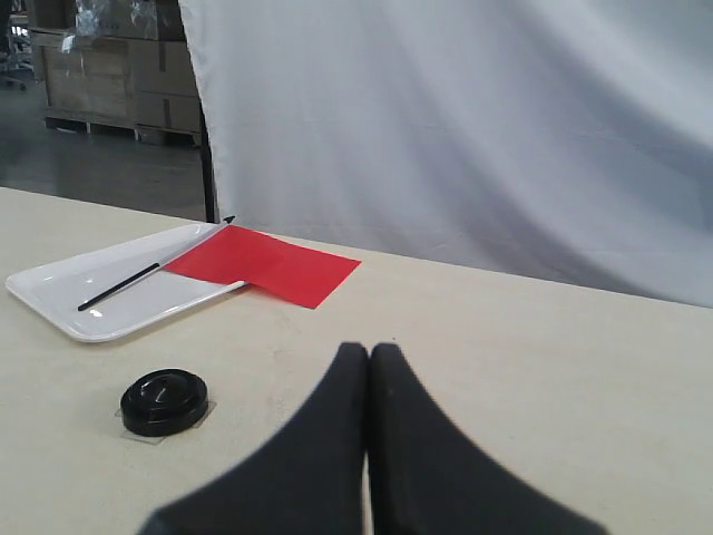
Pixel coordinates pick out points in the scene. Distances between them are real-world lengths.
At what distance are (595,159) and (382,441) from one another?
1.043m

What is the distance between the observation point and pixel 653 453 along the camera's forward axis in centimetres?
41.7

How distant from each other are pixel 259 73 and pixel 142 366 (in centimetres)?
78.2

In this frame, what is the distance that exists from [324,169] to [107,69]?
10.075 feet

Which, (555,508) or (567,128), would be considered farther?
(567,128)

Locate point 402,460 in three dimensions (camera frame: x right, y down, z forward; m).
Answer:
(0.006, 0.029, 0.073)

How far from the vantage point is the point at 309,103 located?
111.3 centimetres

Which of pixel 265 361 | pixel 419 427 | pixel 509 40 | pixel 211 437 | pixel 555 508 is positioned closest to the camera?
pixel 555 508

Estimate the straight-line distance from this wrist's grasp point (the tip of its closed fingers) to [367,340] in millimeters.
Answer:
426

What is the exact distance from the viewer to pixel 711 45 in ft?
3.059

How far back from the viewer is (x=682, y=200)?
1.002 metres

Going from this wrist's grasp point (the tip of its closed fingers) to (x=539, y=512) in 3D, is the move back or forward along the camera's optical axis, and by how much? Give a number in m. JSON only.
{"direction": "back", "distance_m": 0.061}

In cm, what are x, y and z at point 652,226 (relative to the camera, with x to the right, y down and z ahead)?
(54.7, -3.5, 102.1)

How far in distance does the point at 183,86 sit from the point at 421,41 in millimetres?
2784

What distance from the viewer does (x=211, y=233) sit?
774mm

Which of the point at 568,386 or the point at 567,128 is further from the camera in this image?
the point at 567,128

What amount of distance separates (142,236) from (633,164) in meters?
0.846

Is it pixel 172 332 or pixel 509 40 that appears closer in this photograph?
pixel 172 332

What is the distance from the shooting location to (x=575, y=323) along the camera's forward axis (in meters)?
0.589

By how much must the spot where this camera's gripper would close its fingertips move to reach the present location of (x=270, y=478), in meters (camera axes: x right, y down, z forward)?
(-0.012, -0.005, -0.052)

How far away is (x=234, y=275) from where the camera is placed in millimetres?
658

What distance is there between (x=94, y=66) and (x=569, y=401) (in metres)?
3.920

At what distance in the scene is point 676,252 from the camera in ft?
3.349

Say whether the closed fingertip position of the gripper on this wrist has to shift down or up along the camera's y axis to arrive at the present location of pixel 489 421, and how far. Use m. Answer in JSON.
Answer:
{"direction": "down", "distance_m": 0.107}

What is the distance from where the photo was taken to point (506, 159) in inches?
41.27

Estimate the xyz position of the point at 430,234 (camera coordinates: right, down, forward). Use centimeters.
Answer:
(15.6, -2.3, 113.7)

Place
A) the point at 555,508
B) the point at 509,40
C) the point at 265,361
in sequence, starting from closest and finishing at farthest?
the point at 555,508 → the point at 265,361 → the point at 509,40
